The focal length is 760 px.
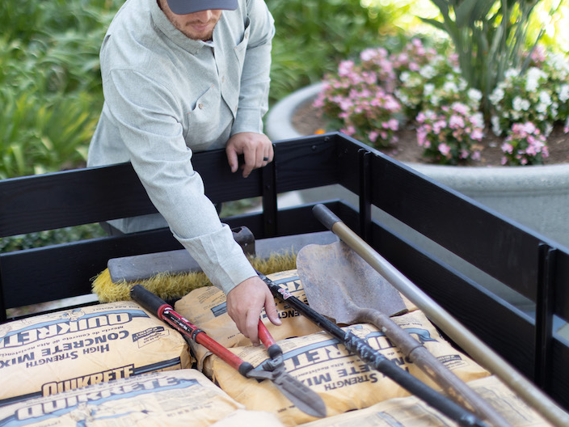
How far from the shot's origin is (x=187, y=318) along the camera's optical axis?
221 centimetres

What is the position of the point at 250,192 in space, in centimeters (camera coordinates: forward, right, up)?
(266, -12, 7)

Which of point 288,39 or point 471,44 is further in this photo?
point 288,39

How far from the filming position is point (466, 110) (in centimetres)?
375

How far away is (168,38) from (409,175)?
0.83 meters

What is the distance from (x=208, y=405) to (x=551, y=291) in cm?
84

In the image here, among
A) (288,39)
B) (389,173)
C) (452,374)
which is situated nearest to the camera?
(452,374)

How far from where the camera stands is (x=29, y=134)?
4.44 meters

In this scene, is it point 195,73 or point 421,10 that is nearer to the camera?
point 195,73

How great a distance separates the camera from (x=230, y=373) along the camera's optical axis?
187 cm

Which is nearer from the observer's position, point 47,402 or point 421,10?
point 47,402

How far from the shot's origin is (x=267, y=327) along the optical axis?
6.82 ft

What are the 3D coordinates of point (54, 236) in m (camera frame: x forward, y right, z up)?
(3.88, -1.18, -0.12)

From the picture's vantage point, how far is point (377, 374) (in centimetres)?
182

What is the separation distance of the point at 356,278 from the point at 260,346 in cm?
44

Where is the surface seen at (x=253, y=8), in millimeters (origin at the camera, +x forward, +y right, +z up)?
(2429, -100, 660)

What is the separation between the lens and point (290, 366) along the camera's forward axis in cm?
184

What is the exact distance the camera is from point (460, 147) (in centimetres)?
374

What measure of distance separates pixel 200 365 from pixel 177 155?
0.56 m

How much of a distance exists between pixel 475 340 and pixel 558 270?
26 centimetres

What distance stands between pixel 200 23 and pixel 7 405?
1091 millimetres

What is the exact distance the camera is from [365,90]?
4302 mm

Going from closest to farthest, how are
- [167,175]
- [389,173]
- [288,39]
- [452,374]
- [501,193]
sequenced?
[452,374] → [167,175] → [389,173] → [501,193] → [288,39]
